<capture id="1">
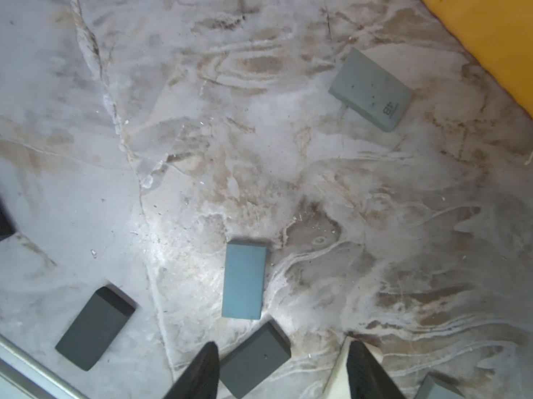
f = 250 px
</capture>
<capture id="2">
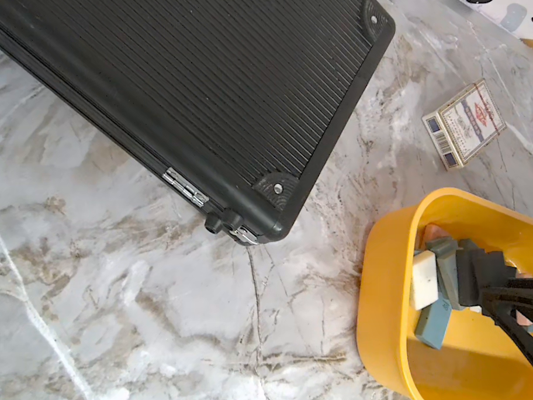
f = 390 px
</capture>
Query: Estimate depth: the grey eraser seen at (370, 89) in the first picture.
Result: 5.6 inches
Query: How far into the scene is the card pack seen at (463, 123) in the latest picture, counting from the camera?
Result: 15.6 inches
